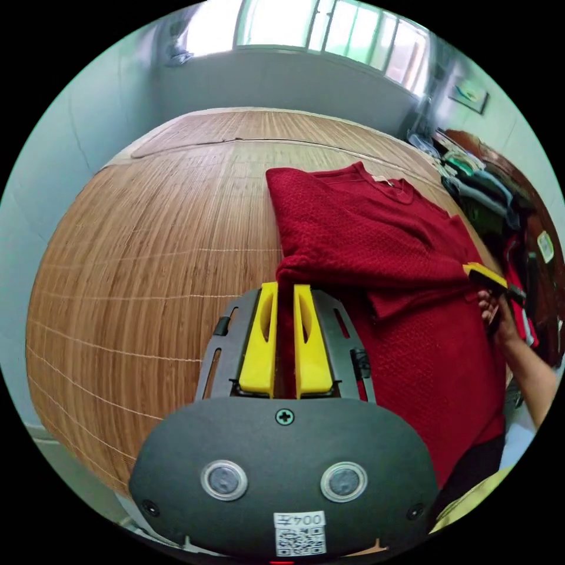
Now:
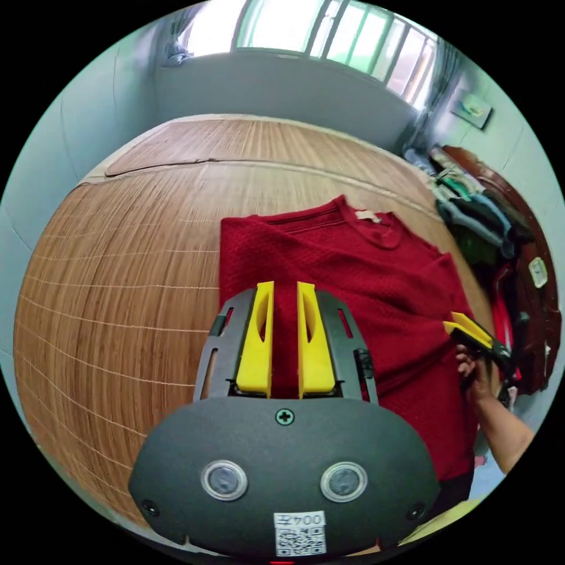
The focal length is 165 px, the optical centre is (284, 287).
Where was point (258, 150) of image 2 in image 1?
[277, 133]
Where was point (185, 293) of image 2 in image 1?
[235, 223]
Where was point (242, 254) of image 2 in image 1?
[288, 189]
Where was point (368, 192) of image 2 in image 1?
[378, 165]
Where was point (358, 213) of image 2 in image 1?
[373, 177]
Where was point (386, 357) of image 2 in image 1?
[419, 272]
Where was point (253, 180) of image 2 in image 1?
[280, 152]
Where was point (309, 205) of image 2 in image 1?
[332, 168]
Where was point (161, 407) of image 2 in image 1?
[206, 325]
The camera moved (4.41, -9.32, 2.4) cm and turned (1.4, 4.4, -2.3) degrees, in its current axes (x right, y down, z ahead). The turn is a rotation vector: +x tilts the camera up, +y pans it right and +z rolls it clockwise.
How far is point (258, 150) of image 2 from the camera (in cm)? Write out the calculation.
In image 1: (277, 133)
Lens distortion: too large to triangulate
Estimated depth ≈ 38.9 cm
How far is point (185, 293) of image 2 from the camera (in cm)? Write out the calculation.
In image 1: (235, 223)
Lens distortion: too large to triangulate
Estimated depth ≈ 18.4 cm
